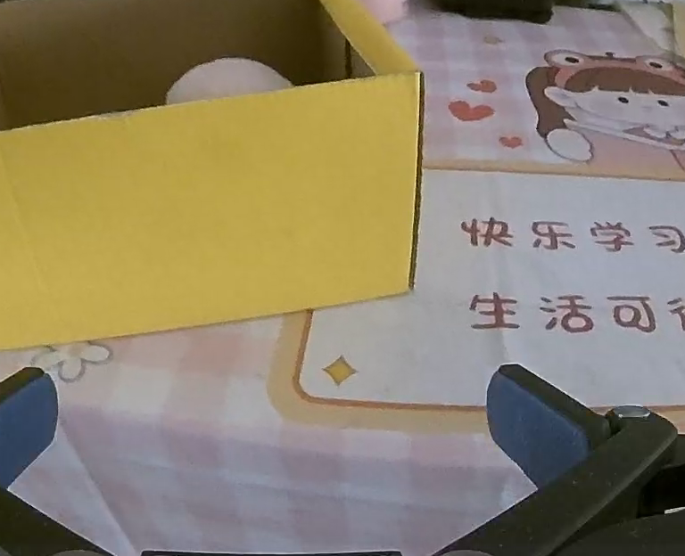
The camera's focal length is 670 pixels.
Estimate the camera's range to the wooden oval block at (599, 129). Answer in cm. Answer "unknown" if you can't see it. unknown
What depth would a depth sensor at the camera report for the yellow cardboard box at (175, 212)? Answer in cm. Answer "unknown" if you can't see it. 26.9
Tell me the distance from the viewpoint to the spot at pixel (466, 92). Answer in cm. 50.8
